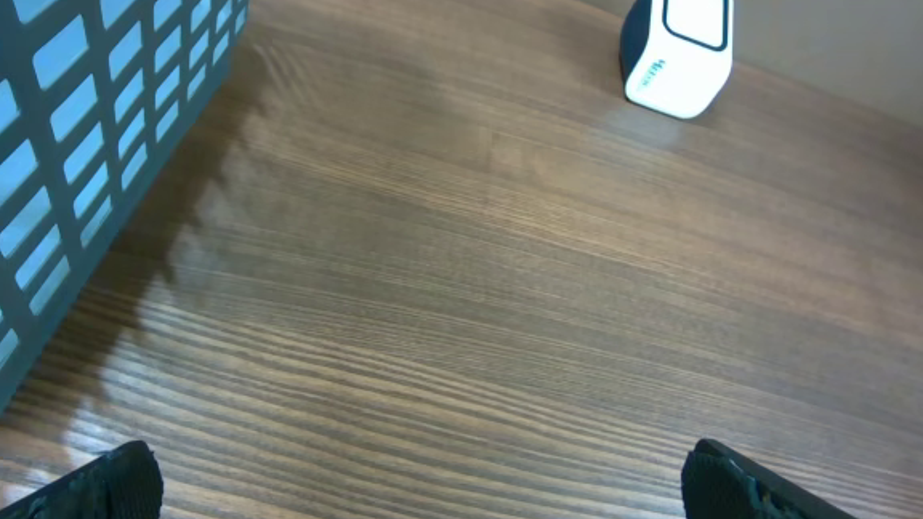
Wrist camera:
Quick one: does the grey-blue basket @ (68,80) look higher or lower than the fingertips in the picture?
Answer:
Higher.
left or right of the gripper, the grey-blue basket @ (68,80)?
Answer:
Left.
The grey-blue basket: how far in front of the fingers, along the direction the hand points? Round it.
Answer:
About 0.11 metres.
